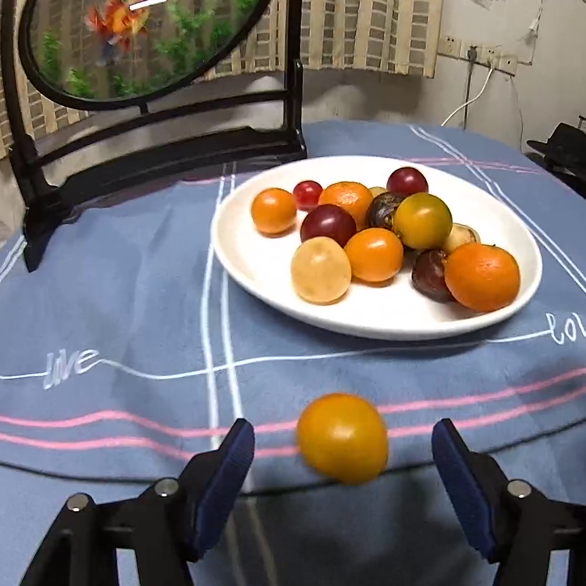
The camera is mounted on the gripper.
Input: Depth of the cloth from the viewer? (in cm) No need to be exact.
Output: 17
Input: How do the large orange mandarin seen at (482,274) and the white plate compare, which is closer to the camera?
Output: large orange mandarin
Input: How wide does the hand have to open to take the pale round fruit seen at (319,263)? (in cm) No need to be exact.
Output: 4
